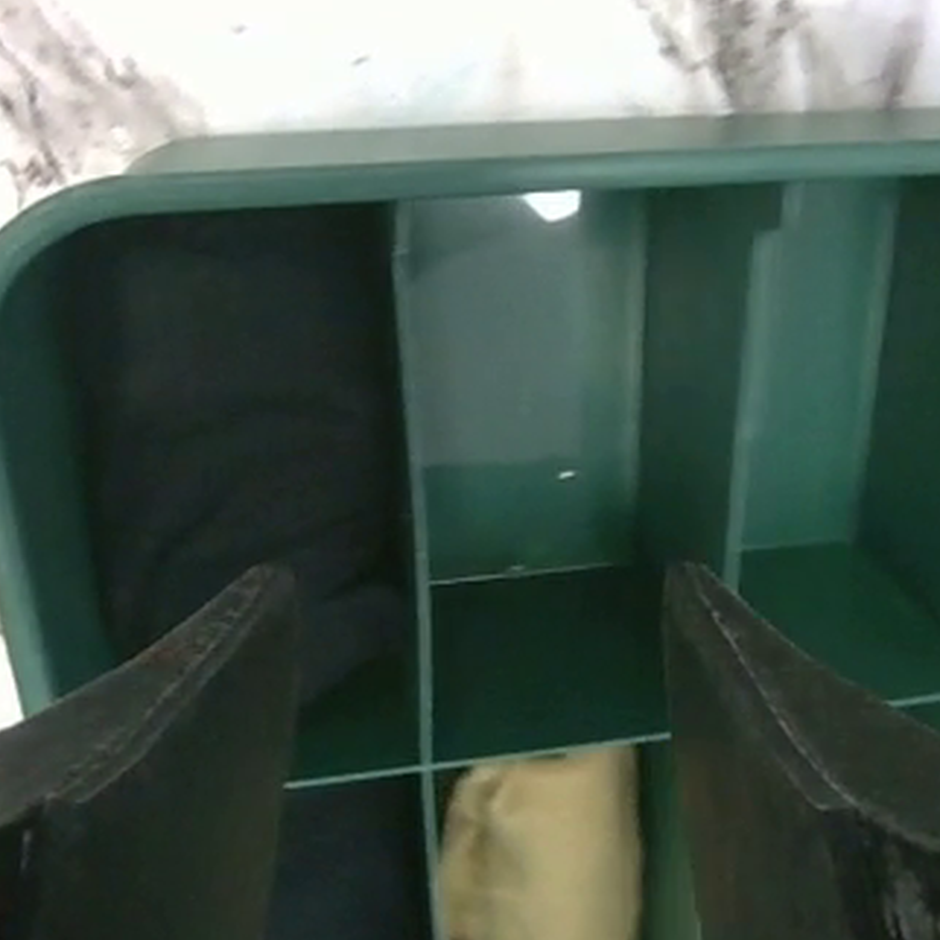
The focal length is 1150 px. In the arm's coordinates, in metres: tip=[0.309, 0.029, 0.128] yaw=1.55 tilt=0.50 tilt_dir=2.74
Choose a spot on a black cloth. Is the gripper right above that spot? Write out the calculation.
Black cloth: pixel (232, 337)
Going straight down, the gripper lands at: (431, 439)
Offset right in the picture ≈ -0.031 m
Offset up in the picture ≈ 0.017 m
Picture right, in the arm's axes = (cos(yaw), sin(yaw)) = (cos(1.55), sin(1.55)) = (0.021, 1.000)
Picture up, in the arm's axes = (-sin(yaw), cos(yaw)) = (-1.000, 0.021)
Move = offset right × picture right + offset up × picture up = -0.031 × (0.021, 1.000) + 0.017 × (-1.000, 0.021) = (-0.018, -0.031) m
Goal = tip + move = (0.309, 0.029) + (-0.018, -0.031) = (0.291, -0.002) m
Length of the move = √((-0.018)² + (-0.031)²) = 0.036 m
Lined up (within 0.02 m)? 0.036 ≥ 0.02, so no
